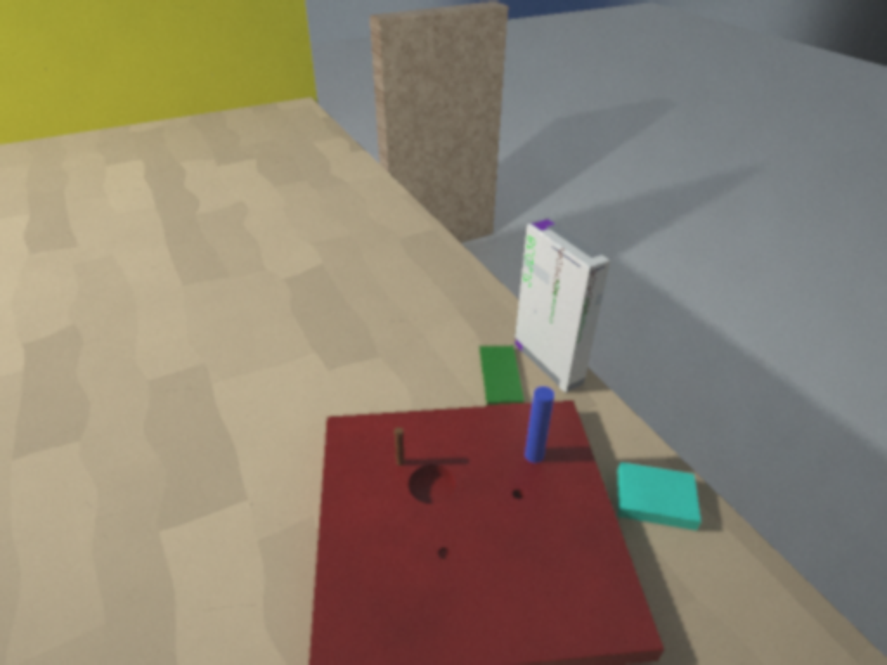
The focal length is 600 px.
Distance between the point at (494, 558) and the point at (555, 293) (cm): 21
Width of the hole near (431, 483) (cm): 3
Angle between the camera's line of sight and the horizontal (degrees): 39
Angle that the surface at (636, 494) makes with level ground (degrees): 0
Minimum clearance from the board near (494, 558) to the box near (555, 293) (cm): 2
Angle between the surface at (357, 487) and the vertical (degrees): 90
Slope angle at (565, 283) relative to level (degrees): 90
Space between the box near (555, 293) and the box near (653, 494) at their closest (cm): 8
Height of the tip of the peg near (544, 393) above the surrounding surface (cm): 6
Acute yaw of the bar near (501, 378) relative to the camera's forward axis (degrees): 3
